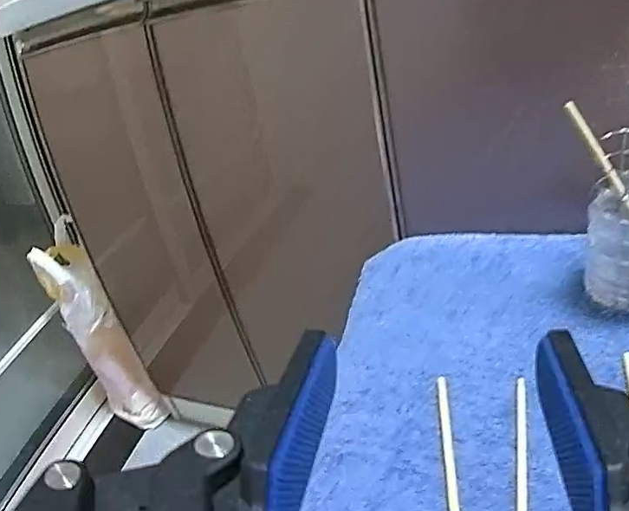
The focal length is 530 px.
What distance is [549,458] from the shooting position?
0.996ft

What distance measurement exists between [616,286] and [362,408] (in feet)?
0.721

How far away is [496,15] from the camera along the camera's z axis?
40.5 cm

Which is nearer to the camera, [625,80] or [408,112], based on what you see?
[625,80]

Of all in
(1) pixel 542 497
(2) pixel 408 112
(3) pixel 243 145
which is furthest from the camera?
(3) pixel 243 145

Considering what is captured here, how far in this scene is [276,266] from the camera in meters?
0.672

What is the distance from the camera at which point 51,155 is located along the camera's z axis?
728 millimetres

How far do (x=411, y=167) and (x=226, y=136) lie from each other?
213 mm

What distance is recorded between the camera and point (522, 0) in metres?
0.388

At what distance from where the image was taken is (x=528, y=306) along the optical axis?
0.426 meters

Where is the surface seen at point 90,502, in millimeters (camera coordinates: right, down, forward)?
(-39, 40, 76)

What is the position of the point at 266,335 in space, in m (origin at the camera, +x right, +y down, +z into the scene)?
(-0.071, 0.115, 0.761)

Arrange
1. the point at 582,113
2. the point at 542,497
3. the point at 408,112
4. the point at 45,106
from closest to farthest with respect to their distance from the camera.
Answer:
the point at 542,497, the point at 582,113, the point at 408,112, the point at 45,106

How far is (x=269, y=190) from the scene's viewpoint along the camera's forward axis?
60.8 cm

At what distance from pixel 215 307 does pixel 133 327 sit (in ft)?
0.720

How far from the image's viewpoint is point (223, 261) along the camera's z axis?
0.705 meters

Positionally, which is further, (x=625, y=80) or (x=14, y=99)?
(x=14, y=99)

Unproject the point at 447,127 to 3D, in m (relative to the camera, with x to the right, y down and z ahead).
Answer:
(0.125, -0.122, 0.485)

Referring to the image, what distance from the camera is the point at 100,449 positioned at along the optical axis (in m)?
1.019

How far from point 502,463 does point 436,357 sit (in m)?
0.115

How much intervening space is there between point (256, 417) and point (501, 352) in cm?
34.1

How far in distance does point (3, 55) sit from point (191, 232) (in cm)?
54.6

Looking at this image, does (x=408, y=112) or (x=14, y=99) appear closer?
(x=408, y=112)
